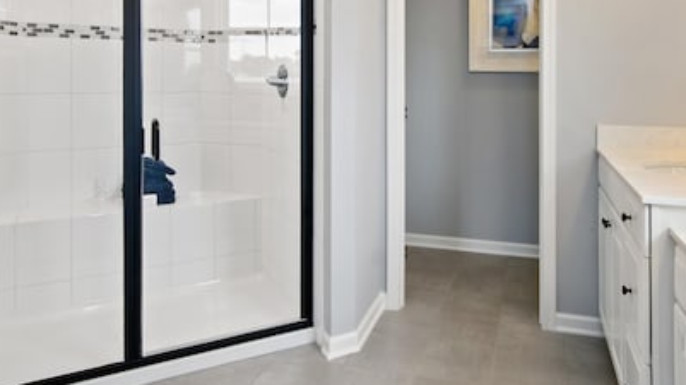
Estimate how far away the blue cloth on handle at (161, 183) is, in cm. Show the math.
Edges: (158, 159), (159, 205)
Actual size ≈ 22.2 cm
Size in the image = sqrt((159 - 158)^2 + (205 - 159)^2) = 46 px
Focal length ≈ 530 px
Depth = focal length * actual size / size in the image = 530 * 22.2 / 46 = 255.8 cm
